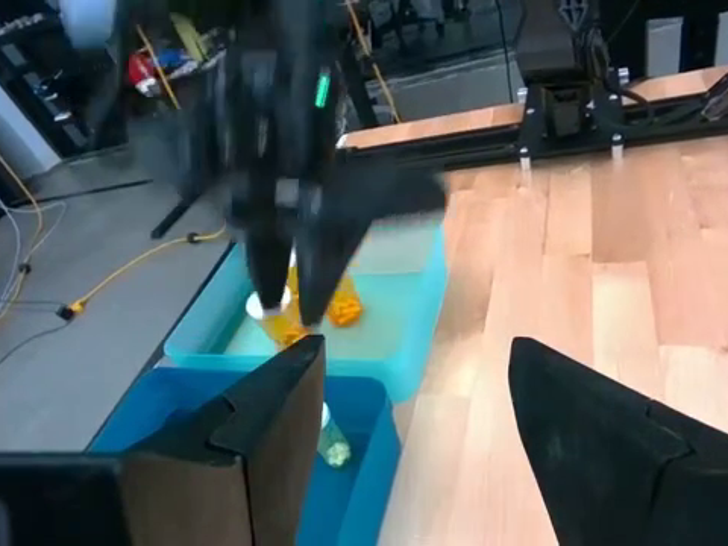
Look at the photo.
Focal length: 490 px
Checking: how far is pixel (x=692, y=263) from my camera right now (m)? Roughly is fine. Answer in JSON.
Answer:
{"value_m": 0.43}
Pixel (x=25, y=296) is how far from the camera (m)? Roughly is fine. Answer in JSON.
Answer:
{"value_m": 3.00}
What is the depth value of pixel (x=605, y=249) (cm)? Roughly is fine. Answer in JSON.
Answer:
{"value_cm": 48}
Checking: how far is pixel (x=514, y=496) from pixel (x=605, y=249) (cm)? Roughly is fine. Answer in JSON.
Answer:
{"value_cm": 26}
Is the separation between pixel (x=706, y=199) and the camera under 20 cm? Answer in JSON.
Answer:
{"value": false}
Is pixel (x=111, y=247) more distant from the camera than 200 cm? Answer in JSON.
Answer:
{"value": true}
